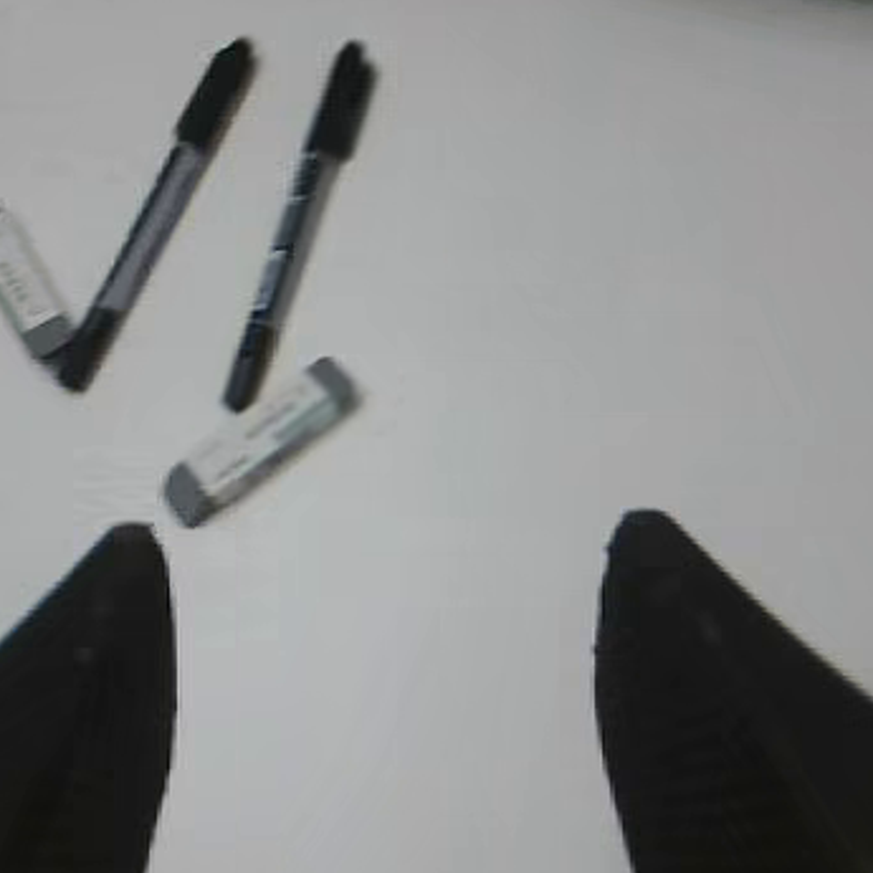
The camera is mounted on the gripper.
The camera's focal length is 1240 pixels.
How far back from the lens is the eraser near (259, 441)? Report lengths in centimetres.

34.3 centimetres

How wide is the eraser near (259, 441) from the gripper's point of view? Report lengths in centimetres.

1.9 centimetres

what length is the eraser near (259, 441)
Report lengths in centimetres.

6.1 centimetres

